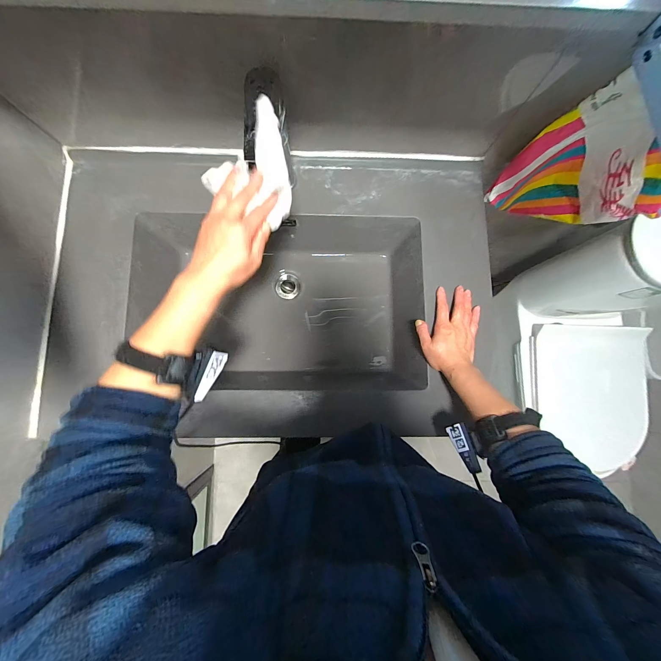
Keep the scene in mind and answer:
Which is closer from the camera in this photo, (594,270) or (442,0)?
(442,0)

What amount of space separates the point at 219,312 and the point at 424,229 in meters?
0.45

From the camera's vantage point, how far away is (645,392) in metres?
0.95

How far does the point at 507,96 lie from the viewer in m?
0.46

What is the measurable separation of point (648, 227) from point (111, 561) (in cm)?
89.9

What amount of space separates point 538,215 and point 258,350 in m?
0.66

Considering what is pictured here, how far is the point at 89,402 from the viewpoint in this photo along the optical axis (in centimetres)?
25.4

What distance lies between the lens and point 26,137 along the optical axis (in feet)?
1.44

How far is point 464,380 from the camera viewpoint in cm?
43.6

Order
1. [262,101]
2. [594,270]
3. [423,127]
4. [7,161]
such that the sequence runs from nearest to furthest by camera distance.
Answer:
[262,101] → [7,161] → [423,127] → [594,270]

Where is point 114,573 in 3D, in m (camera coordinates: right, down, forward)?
(-0.112, 0.125, 0.146)

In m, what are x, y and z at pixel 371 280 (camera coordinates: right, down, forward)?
(0.093, -0.113, 0.637)

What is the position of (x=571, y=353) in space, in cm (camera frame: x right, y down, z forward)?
(93.6, 8.8, 109.3)

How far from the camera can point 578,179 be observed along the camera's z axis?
19.07 inches

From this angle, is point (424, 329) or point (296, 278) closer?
point (424, 329)

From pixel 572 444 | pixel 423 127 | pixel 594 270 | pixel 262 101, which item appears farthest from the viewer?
pixel 572 444

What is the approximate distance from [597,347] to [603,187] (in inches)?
30.71

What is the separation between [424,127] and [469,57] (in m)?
0.12

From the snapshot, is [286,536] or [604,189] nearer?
[286,536]

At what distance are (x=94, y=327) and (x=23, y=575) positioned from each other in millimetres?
440

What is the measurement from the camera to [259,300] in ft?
2.06

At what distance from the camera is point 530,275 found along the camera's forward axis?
1000mm

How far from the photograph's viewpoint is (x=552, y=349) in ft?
3.80
